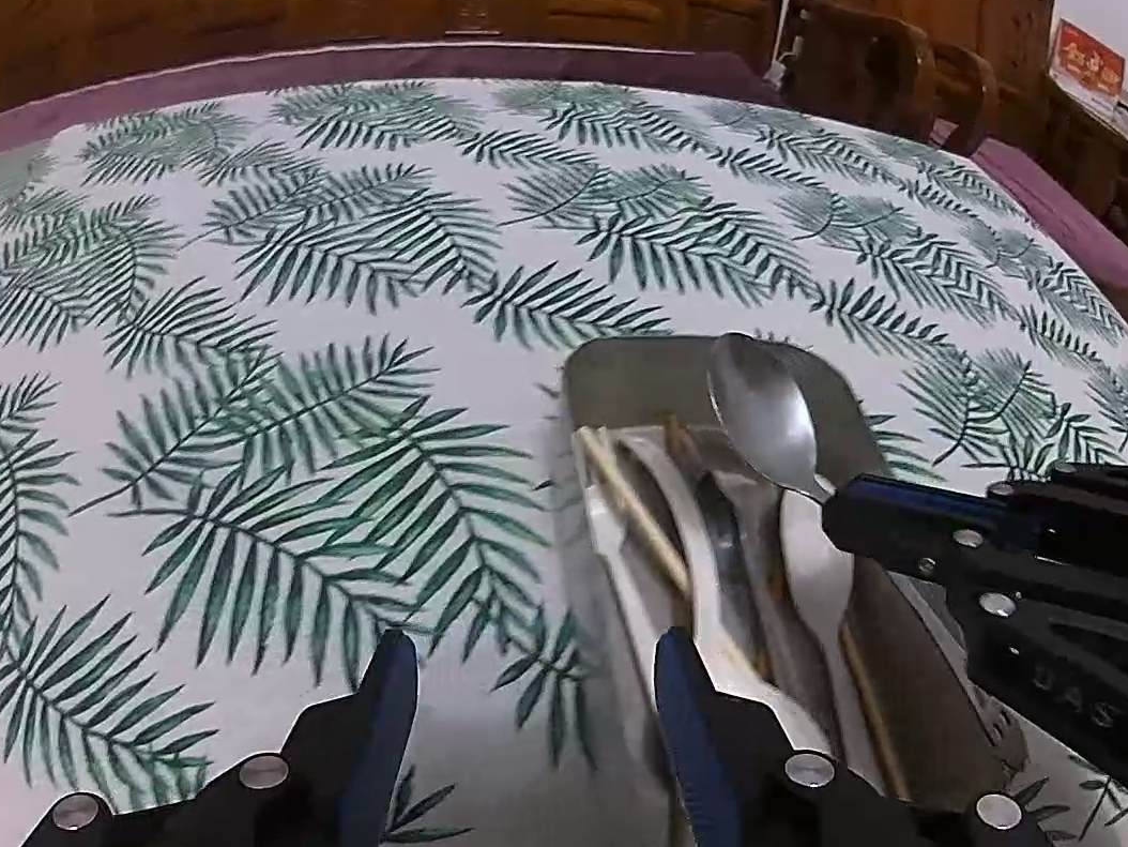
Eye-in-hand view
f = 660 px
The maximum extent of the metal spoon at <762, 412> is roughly 54 mm.
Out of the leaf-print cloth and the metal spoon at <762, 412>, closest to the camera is the metal spoon.
